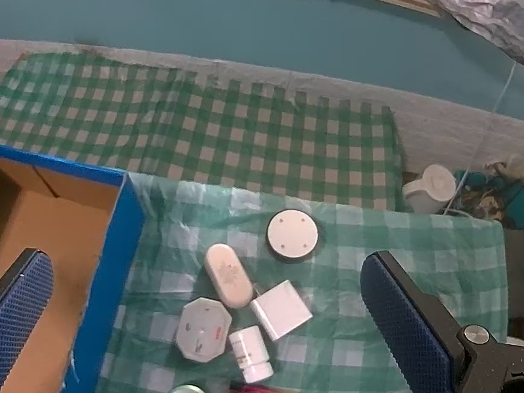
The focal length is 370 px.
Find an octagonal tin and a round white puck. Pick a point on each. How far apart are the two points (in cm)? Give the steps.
Octagonal tin: at (201, 328), depth ≈ 35.2 cm
Round white puck: at (290, 235), depth ≈ 39.8 cm
Difference across the image ≈ 13.3 cm
Depth difference = 39.8 − 35.2 = 4.6 cm
Straight-line distance = √(difference across the image² + depth difference²) = √(13.3² + 4.6²) = 14.1 cm
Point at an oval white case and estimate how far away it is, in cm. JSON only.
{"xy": [228, 276], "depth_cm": 37.6}
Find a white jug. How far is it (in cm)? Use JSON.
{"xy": [432, 189], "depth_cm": 92.5}
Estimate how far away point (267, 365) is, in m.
0.324
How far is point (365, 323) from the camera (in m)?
0.361
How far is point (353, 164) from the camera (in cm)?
85.2
